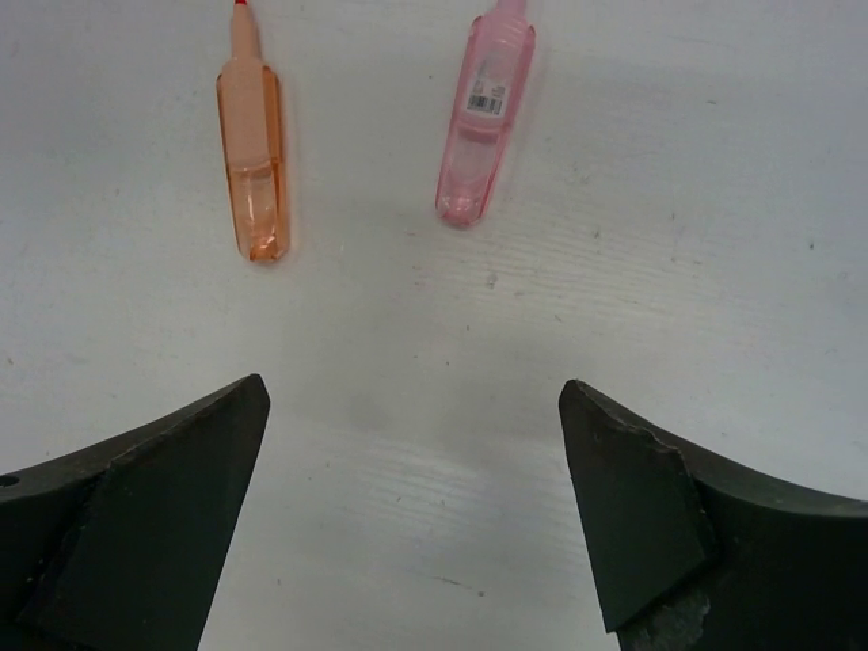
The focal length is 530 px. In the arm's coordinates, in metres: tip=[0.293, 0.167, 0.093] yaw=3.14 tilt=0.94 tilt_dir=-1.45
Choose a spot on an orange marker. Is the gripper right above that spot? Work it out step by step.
Orange marker: pixel (248, 88)
Where the gripper would land: (448, 380)
Gap right in the picture ~ -0.084 m
Gap up in the picture ~ 0.124 m
Picture right, in the arm's axes = (cos(yaw), sin(yaw)) = (cos(3.14), sin(3.14)) = (-1.000, 0.002)
Picture up, in the arm's axes = (-sin(yaw), cos(yaw)) = (-0.002, -1.000)
Move = gap right * picture right + gap up * picture up = -0.084 * (-1.000, 0.002) + 0.124 * (-0.002, -1.000) = (0.084, -0.124) m
Goal = tip + move = (0.293, 0.167) + (0.084, -0.124) = (0.377, 0.043) m
Length of the move = sqrt(0.084**2 + (-0.124)**2) = 0.150 m
Lined up (within 0.02 m)? 0.150 >= 0.02, so no
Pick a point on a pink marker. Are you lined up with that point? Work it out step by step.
Pink marker: pixel (502, 41)
Where the gripper would land: (448, 380)
Gap right in the picture ~ 0.023 m
Gap up in the picture ~ 0.139 m
Picture right, in the arm's axes = (cos(yaw), sin(yaw)) = (cos(3.14), sin(3.14)) = (-1.000, 0.002)
Picture up, in the arm's axes = (-sin(yaw), cos(yaw)) = (-0.002, -1.000)
Move = gap right * picture right + gap up * picture up = 0.023 * (-1.000, 0.002) + 0.139 * (-0.002, -1.000) = (-0.023, -0.139) m
Goal = tip + move = (0.293, 0.167) + (-0.023, -0.139) = (0.270, 0.028) m
Length of the move = sqrt((-0.023)**2 + (-0.139)**2) = 0.141 m
Lined up (within 0.02 m)? 0.141 >= 0.02, so no
